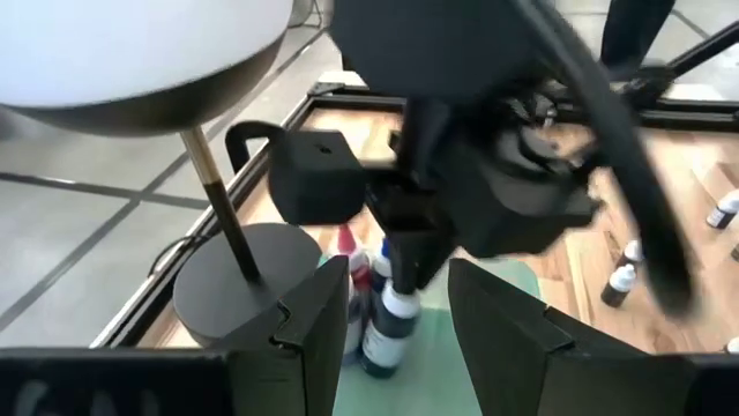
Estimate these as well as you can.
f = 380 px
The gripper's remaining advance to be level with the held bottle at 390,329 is 13 centimeters.
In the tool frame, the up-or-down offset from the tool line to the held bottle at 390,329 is 12 centimeters down.
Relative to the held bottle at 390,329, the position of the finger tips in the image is higher.
